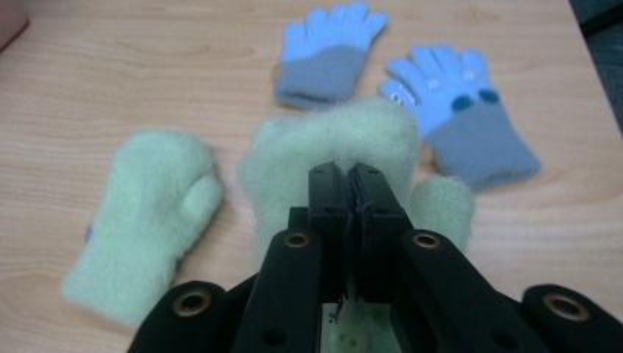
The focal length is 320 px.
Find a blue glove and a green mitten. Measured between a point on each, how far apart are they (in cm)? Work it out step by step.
Blue glove: pixel (328, 41), depth ≈ 26.3 cm
Green mitten: pixel (163, 194), depth ≈ 18.2 cm
Gap across the image ≈ 15.7 cm
Depth gap = 26.3 - 18.2 = 8.1 cm
Total distance = √(gap across the image² + depth gap²) = √(15.7² + 8.1²) = 17.7 cm
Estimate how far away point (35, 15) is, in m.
0.344
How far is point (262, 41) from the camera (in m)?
0.291
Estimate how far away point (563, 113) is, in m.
0.221
